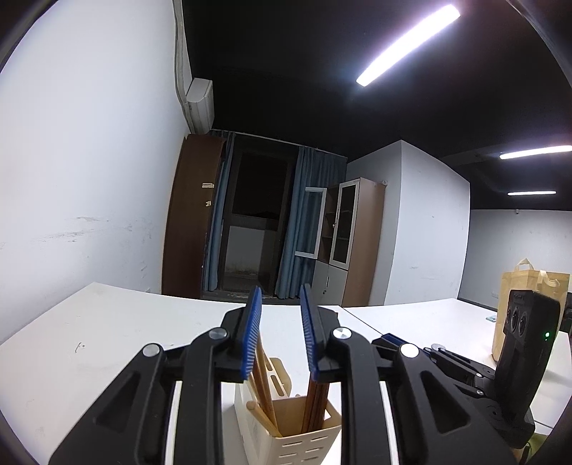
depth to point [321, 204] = 298.7 centimetres
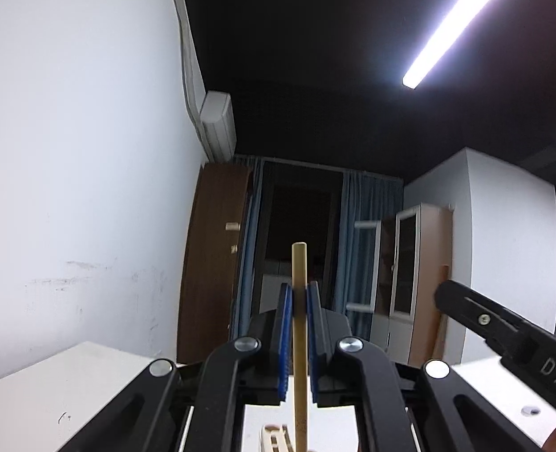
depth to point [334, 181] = 329.3 centimetres
